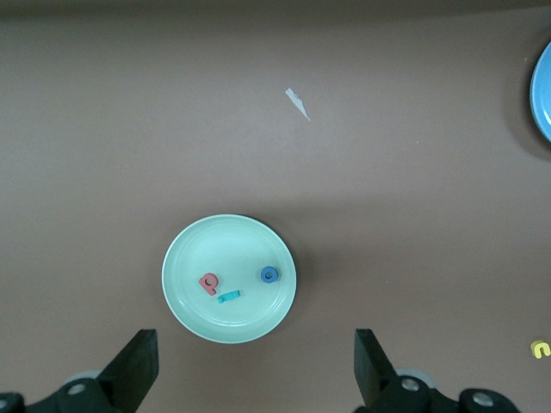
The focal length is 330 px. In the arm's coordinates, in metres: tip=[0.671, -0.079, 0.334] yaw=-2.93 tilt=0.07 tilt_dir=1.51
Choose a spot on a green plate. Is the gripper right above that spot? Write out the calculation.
Green plate: at (232, 247)
Going straight down, the gripper lands at: (276, 215)
Gap right in the picture ≈ -0.065 m
Gap up in the picture ≈ -0.046 m
Picture right, in the arm's axes = (cos(yaw), sin(yaw)) = (cos(-2.93), sin(-2.93)) = (-0.978, -0.210)
Picture up, in the arm's axes = (-sin(yaw), cos(yaw)) = (0.210, -0.978)
Move = gap right × picture right + gap up × picture up = -0.065 × (-0.978, -0.210) + (-0.046) × (0.210, -0.978) = (0.054, 0.059) m
New position = tip + move = (0.671, -0.079) + (0.054, 0.059) = (0.725, -0.020) m
Distance to move = √(0.054² + 0.059²) = 0.080 m
Lined up (within 0.02 m)? 0.080 ≥ 0.02, so no
